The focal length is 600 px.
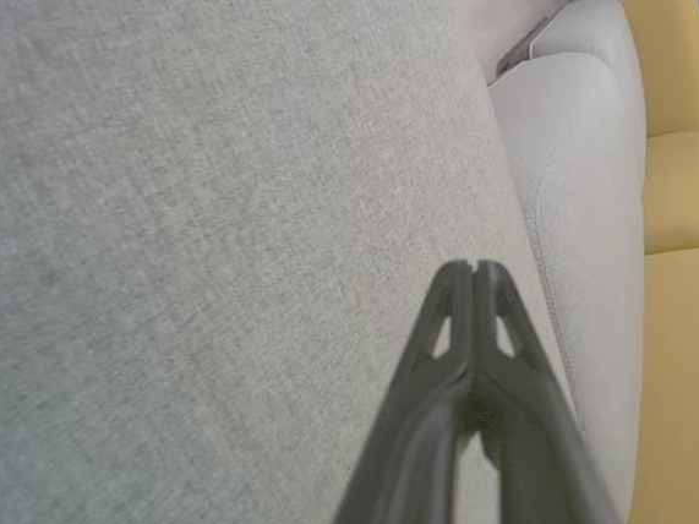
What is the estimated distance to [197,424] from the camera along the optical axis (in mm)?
158

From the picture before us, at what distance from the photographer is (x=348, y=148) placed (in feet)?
0.73

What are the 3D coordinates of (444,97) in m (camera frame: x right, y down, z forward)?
(0.050, -0.088, 0.313)

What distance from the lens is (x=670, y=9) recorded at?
2368 mm

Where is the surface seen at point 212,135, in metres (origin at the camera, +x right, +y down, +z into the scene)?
(-0.036, -0.034, 0.170)

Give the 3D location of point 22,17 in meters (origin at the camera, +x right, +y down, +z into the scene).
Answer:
(-0.066, -0.050, 0.134)

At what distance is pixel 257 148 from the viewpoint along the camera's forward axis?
0.18 metres

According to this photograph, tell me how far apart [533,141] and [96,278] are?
2.327 feet

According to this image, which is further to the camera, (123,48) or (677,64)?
(677,64)

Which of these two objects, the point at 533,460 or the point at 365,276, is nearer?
the point at 533,460

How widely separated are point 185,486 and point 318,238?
0.08 meters

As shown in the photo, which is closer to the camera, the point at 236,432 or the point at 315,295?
the point at 236,432

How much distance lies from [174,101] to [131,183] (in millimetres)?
26

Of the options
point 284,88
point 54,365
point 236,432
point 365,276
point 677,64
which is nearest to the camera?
point 54,365

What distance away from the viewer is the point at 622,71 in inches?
63.96

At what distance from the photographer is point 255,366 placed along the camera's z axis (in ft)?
0.57

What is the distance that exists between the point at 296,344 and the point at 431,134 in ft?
0.48

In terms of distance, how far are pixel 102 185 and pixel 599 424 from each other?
690 mm

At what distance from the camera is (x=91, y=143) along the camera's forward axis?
0.14 m

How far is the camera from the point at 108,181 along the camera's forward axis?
0.475 feet

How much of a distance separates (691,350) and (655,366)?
3.54 inches

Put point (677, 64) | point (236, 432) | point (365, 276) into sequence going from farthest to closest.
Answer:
1. point (677, 64)
2. point (365, 276)
3. point (236, 432)

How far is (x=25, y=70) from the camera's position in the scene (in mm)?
133
